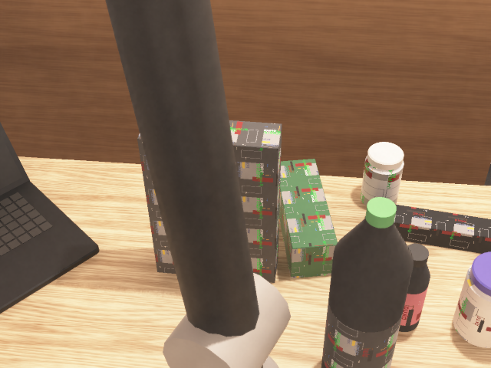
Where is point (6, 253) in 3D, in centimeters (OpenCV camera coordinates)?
(-37.0, 10.7, 108.1)

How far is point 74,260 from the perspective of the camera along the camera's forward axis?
1.069 metres

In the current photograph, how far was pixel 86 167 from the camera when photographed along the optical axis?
1.247m

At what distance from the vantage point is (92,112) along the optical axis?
1569mm

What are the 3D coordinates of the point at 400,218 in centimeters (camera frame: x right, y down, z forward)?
(24.1, 5.4, 108.8)

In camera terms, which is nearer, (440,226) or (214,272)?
(214,272)

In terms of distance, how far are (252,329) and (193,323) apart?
0.064m

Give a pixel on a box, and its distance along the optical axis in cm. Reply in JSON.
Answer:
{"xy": [305, 220], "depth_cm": 104.7}

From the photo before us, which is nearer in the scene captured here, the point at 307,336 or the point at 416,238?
the point at 307,336

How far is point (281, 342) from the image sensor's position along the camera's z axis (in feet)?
3.176

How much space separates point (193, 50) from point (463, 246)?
0.691 m

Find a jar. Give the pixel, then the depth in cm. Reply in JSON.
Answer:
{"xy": [382, 172], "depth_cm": 109.5}

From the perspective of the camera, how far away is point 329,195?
1.184 m

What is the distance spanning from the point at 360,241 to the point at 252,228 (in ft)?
0.857

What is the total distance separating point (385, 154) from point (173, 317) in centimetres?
41.3

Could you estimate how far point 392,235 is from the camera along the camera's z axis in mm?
730

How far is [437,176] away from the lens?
1.586 m

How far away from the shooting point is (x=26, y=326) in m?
0.993

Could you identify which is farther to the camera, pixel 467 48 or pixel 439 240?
pixel 467 48
